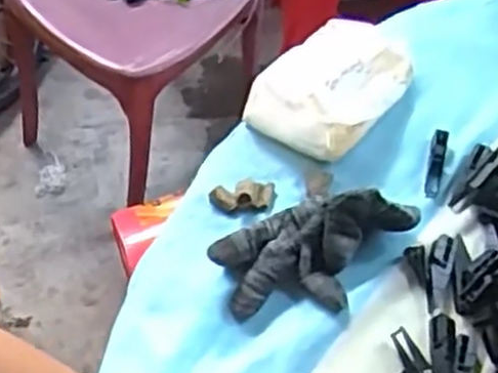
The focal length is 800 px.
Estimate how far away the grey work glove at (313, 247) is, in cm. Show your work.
Edge pixels: (229, 299), (419, 213)
Real size ≈ 15.9 cm
Size in the image = √((419 - 229)² + (299 - 213)²) = 209 px
Depth = focal length · real size / size in the image = 800 · 15.9 / 209 = 60.9 cm
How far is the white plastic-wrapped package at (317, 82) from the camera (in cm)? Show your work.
Edge pixels: (379, 28), (270, 139)
Real size ≈ 13.7 cm
Size in the image = √((379 - 270)² + (139 - 28)²) = 156 px
Depth = focal length · real size / size in the image = 800 · 13.7 / 156 = 70.3 cm
